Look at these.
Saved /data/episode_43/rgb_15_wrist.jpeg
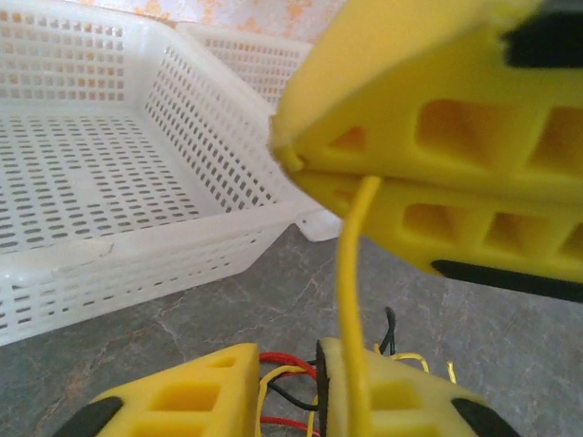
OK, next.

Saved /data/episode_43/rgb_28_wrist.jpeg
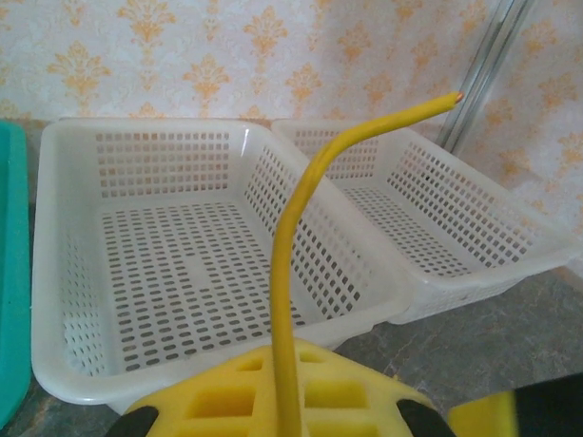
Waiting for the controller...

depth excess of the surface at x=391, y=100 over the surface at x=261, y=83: 13 centimetres.
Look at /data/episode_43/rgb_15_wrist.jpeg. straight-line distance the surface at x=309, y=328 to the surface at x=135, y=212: 18 centimetres.
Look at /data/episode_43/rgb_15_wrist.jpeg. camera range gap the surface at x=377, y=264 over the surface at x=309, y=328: 9 centimetres.
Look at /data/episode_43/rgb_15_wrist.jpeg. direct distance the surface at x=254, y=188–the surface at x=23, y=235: 18 centimetres.
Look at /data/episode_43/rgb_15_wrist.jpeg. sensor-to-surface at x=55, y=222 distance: 28 centimetres.
